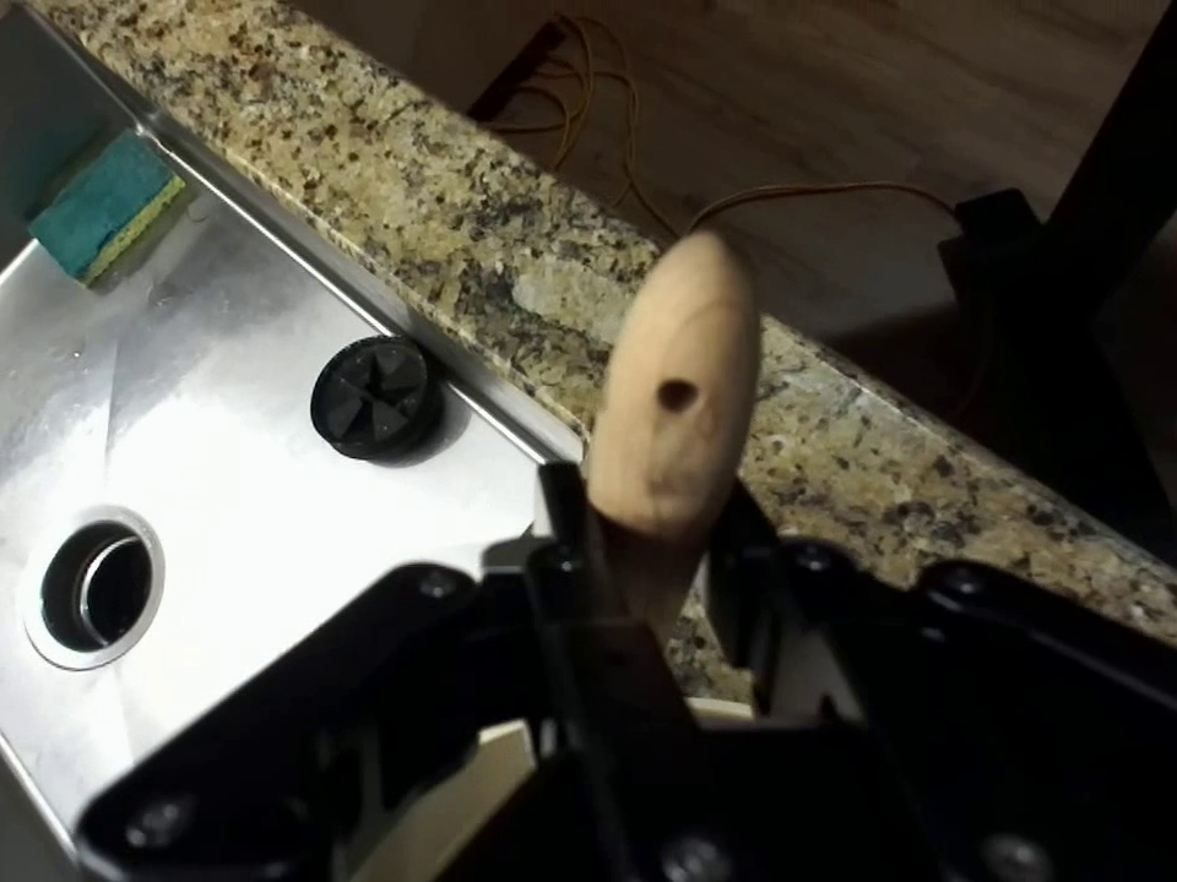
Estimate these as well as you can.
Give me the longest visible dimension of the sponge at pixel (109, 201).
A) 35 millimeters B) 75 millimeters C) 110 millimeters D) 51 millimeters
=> C
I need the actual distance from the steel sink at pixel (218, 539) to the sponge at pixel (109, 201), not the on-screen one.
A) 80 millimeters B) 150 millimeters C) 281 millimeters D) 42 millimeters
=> C
